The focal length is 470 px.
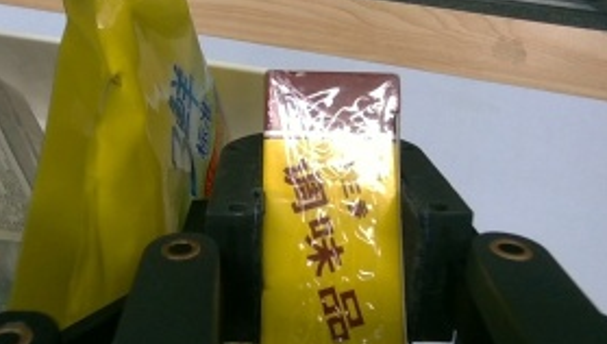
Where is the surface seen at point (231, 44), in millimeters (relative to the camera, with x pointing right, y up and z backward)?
(-52, 92, -333)

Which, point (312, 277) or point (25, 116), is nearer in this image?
point (312, 277)

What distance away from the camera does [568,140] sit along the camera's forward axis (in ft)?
0.999

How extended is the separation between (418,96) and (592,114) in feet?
0.362

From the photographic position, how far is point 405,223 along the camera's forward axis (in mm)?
84

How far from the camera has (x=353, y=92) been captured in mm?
89

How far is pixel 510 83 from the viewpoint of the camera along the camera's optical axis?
34.2 cm

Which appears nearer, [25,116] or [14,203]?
[14,203]

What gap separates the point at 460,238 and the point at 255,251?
0.109 feet

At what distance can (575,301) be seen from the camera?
6.3cm

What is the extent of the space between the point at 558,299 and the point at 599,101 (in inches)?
11.95

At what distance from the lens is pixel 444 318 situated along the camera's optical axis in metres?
0.083

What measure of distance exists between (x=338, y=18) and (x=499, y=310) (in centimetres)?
32.8

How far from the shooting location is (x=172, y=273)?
0.066 m

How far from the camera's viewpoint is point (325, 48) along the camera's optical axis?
35.0 centimetres

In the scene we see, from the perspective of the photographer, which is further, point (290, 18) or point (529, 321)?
point (290, 18)

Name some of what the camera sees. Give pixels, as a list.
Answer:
- yellow pouch [114,112]

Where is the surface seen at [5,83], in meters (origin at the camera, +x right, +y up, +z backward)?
(-0.148, 0.044, -0.224)
